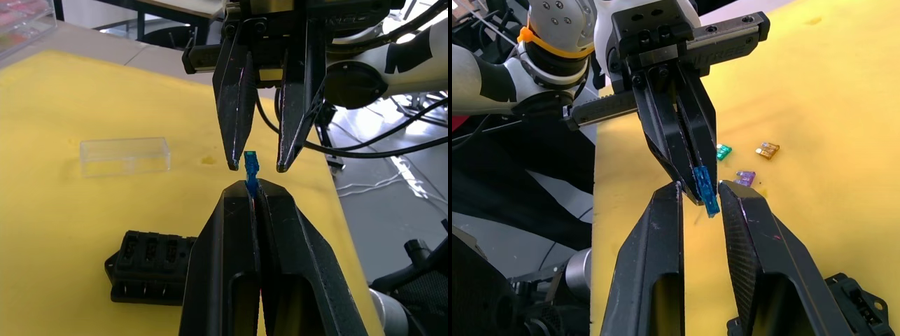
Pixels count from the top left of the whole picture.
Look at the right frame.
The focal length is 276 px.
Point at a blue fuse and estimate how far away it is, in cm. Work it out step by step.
Position in the image: (706, 189)
Edges: (698, 166), (713, 215)
Apparent size = √((713 - 698)² + (215 - 166)²) = 51 px
Physical size ≈ 1.9 cm
Depth = focal length × physical size / apparent size = 276 × 1.9 / 51 = 10.3 cm
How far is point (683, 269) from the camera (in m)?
0.061
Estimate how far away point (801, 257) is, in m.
0.063
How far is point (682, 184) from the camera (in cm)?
10.5
